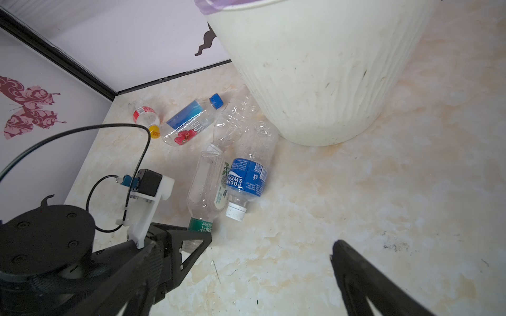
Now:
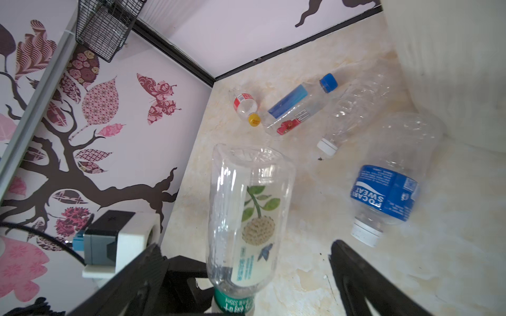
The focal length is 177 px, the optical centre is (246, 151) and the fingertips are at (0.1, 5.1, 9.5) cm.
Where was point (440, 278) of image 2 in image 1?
[280, 233]
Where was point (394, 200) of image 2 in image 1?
[248, 180]
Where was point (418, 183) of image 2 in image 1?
[263, 167]
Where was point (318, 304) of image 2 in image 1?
[205, 290]
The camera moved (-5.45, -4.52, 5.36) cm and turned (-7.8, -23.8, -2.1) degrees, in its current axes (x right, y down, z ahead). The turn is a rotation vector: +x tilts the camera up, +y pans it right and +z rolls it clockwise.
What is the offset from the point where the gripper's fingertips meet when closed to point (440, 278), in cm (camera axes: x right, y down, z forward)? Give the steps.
In image 1: (280, 233)
Lens distortion: small
Without the rotation = (280, 233) rotated by (7.8, 23.8, 2.1) degrees = (360, 220)
Parallax in x = 360 - 440 = -80 px
Pixels from centre = 360 - 246 = 114 px
Depth = (focal length * move right - pixels from centre * move ahead) / parallax = (177 * (-5.45) - 114 * 5.36) / (-80) = (-964.65 - 611.04) / (-80) = -1575.69 / (-80) = 19.7 cm
Right of the camera ≈ 21.6 cm
Down from the camera ≈ 13.2 cm
Offset = (right, down, depth) - fingertips = (21.6, 13.2, 19.7) - (0.1, 5.1, 9.5) = (21.5, 8.1, 10.2) cm
Is that point where the fingertips would close? no
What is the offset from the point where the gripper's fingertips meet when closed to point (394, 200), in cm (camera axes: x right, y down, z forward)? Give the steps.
In image 1: (248, 180)
Lens distortion: small
Without the rotation = (248, 180) rotated by (7.8, 23.8, 2.1) degrees = (325, 158)
Parallax in x = 325 - 394 = -69 px
Pixels from centre = 325 - 246 = 79 px
Depth = (focal length * move right - pixels from centre * move ahead) / parallax = (177 * (-5.45) - 79 * 5.36) / (-69) = (-964.65 - 423.44) / (-69) = -1388.09 / (-69) = 20.1 cm
Right of the camera ≈ 16.8 cm
Down from the camera ≈ 5.1 cm
Offset = (right, down, depth) - fingertips = (16.8, 5.1, 20.1) - (0.1, 5.1, 9.5) = (16.7, 0.0, 10.6) cm
Is that point where the fingertips would close? no
